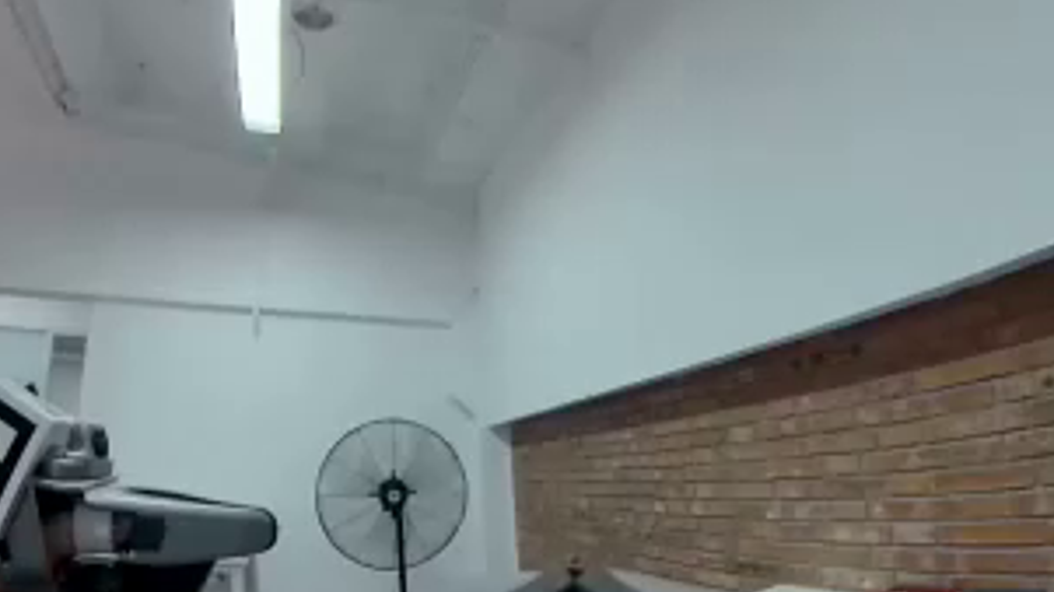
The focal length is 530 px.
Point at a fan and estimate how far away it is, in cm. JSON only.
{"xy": [386, 495], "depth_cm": 271.0}
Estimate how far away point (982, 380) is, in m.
0.979
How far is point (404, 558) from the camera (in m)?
2.625
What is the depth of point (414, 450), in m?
3.131
